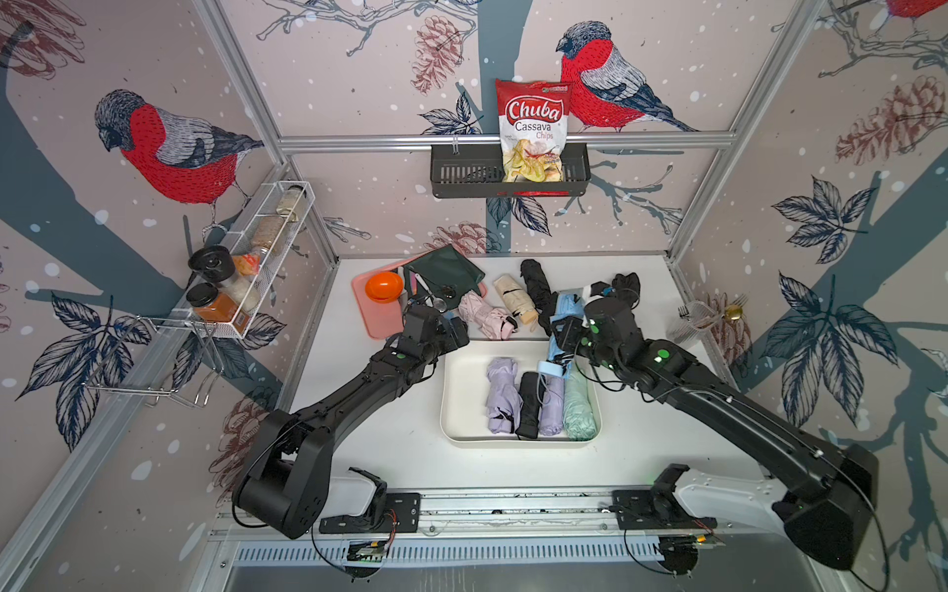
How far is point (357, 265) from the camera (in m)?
1.233
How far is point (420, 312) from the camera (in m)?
0.685
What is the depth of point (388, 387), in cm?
57.8
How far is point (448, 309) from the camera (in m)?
1.083
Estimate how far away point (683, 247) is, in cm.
122.3
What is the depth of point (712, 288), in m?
1.071
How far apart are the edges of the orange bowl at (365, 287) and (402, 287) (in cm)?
10.8
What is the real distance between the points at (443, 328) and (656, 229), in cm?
85.5
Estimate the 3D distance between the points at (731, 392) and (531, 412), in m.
0.452
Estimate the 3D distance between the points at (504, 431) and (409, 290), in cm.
51.9
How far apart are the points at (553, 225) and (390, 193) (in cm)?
54.0
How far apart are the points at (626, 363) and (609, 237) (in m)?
0.774
